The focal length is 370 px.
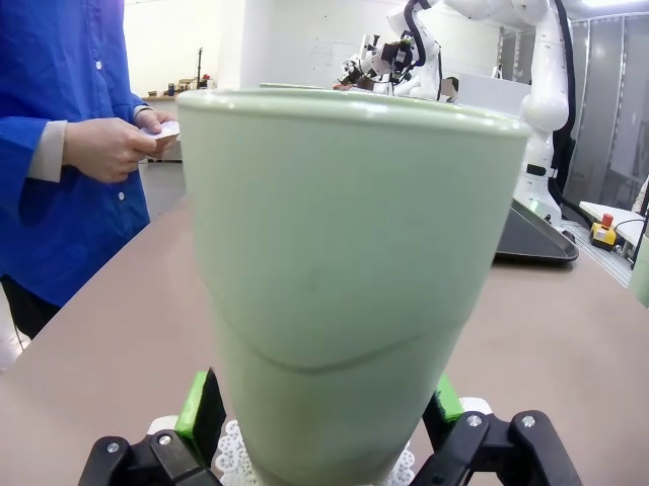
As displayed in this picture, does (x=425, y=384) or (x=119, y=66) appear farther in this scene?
(x=119, y=66)

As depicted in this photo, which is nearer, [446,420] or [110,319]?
[446,420]

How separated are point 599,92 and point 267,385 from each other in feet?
14.710

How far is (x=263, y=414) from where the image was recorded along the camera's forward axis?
8.4cm

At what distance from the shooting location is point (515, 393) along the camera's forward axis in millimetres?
205

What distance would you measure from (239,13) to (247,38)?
1.065 ft

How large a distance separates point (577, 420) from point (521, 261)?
0.237 meters

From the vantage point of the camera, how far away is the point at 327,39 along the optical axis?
416.6cm

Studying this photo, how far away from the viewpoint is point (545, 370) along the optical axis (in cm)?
22.5

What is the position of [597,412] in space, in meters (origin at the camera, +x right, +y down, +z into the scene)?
(0.189, 0.113, 0.184)

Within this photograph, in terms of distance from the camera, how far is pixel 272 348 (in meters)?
0.071

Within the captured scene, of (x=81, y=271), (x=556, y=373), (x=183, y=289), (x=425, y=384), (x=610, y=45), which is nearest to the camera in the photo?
(x=425, y=384)

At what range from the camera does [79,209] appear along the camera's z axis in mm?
435

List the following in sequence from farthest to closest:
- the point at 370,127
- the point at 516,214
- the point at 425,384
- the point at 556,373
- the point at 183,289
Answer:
the point at 516,214 → the point at 183,289 → the point at 556,373 → the point at 425,384 → the point at 370,127

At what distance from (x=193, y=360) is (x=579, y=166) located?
4478 mm

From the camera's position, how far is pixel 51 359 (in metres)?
0.186

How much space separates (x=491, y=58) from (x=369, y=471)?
6184 millimetres

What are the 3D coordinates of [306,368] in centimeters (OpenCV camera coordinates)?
(-0.3, 2.4, 7.1)

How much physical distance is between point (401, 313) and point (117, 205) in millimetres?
547

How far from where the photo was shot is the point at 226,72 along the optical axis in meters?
3.704

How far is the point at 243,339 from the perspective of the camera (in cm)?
7.4

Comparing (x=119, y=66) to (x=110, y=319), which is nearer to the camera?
(x=110, y=319)

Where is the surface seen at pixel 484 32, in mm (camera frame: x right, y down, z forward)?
(2472, -3320, 4608)
